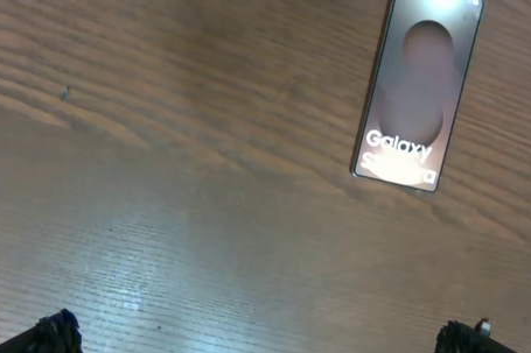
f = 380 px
Looking down from my wrist, is the phone at pixel 431,28 off to my left?
no

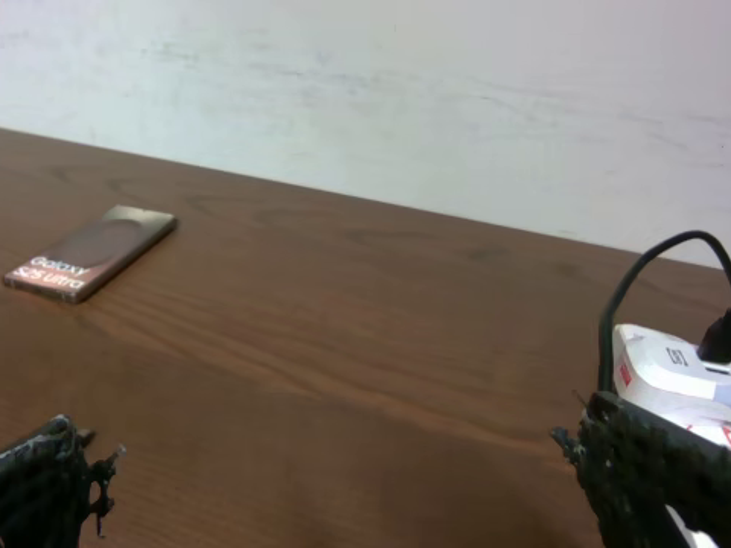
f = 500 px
Looking down from my wrist, is the black plug at pixel 722,337 off to my left?
no

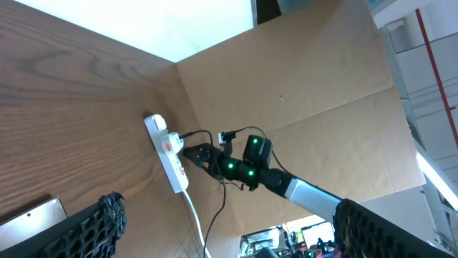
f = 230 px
Looking down from my wrist, is the phone at pixel 45,215 off to my left?
yes

